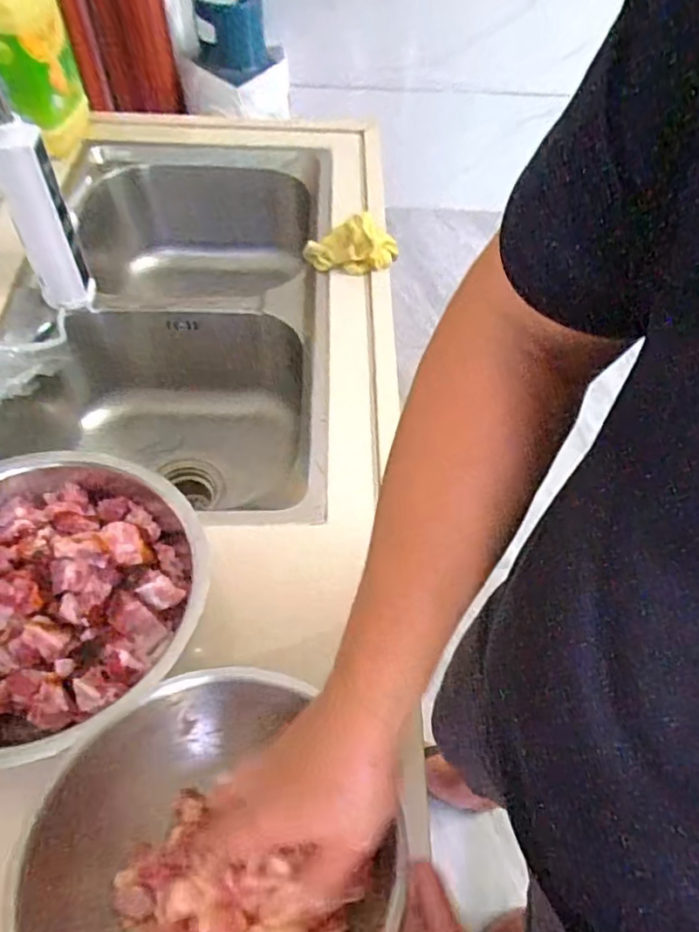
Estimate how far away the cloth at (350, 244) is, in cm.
82.7
